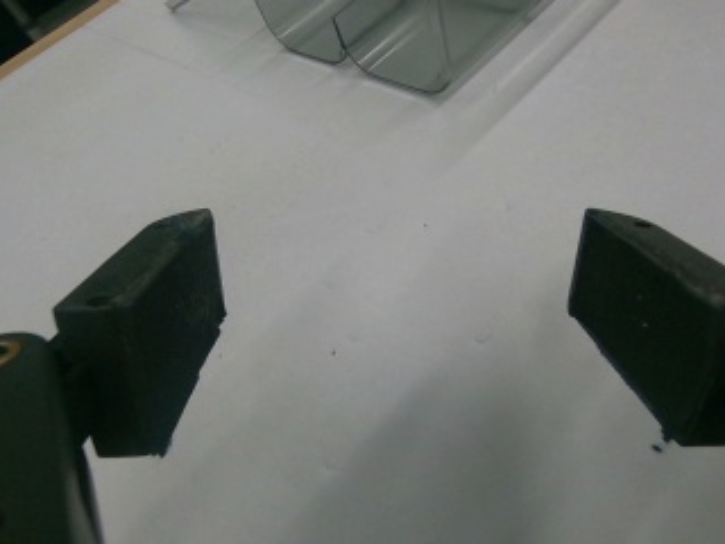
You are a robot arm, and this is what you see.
[request] What's the depth of the box located at (402, 39) in this frame? Use centimeters.
[reply] around 22.9 centimetres
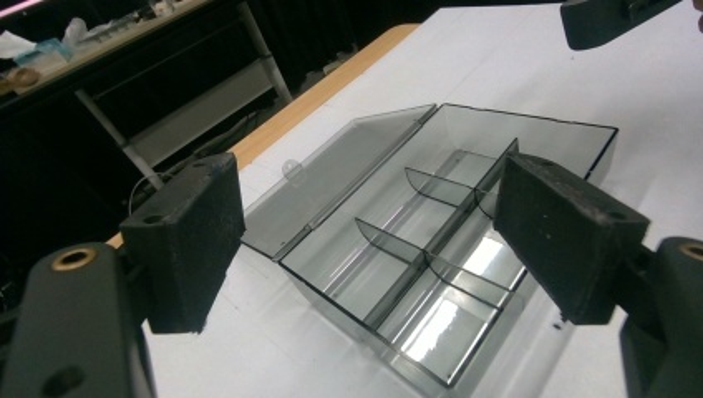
[request] What's the depth of point (383, 274) in this frame? Use centimeters.
[reply] around 24.1 centimetres
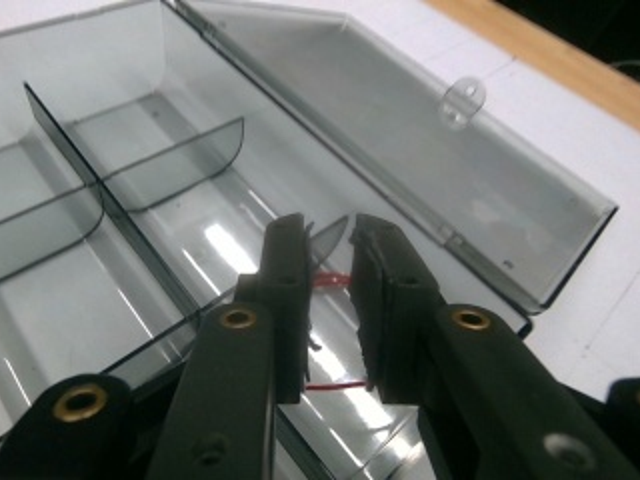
[request] What's the depth of point (487, 201) in this frame? Use centimeters.
[reply] around 20.1 centimetres
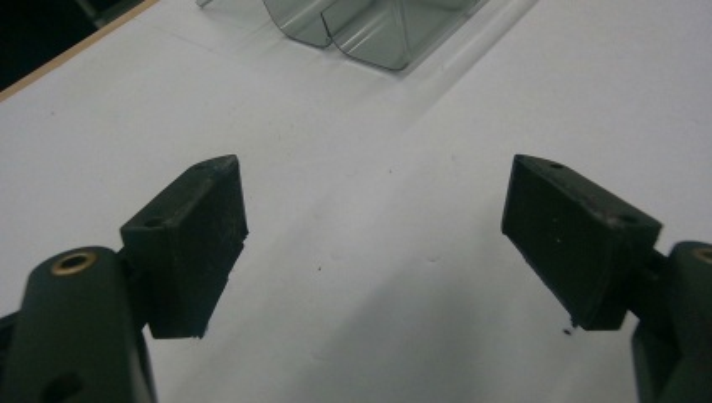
[request] What's the depth of the box located at (370, 29) in this frame? Use centimeters.
[reply] around 22.6 centimetres
